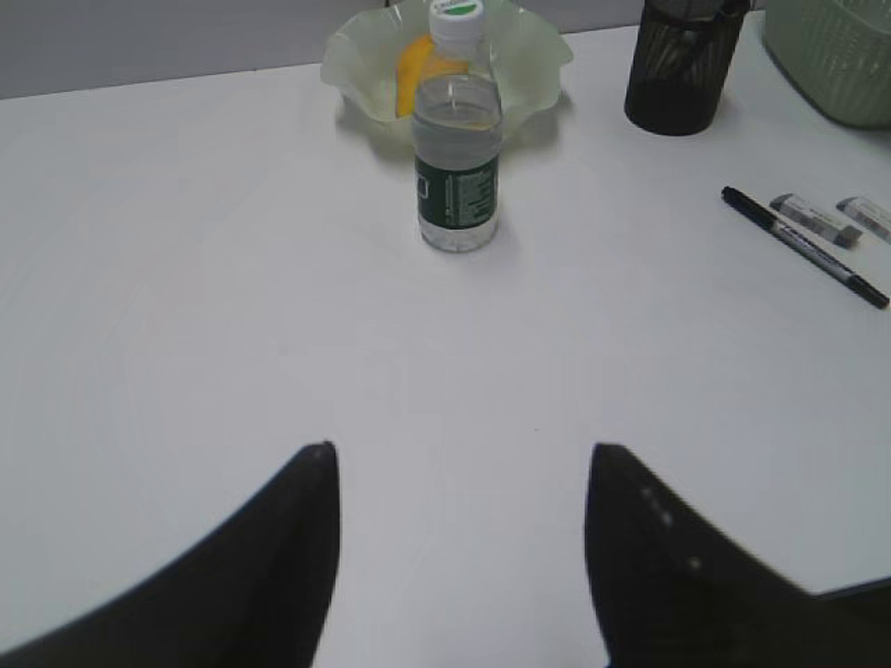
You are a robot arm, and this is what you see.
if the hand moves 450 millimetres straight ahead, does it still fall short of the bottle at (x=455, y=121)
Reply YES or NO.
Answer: NO
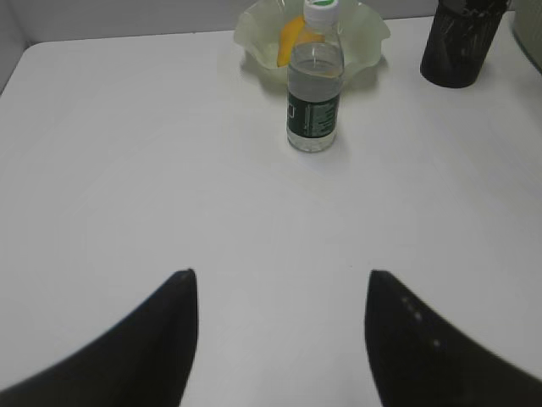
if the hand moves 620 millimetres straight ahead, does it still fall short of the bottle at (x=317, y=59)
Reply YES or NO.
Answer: NO
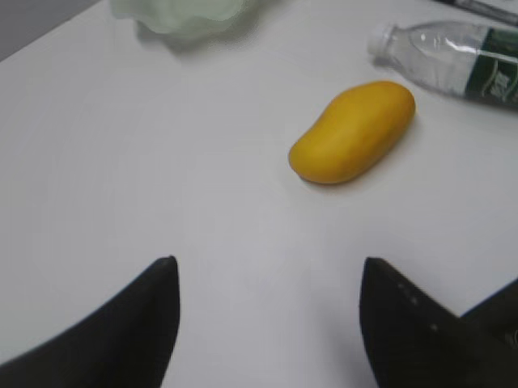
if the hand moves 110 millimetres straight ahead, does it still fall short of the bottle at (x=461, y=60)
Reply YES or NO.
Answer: YES
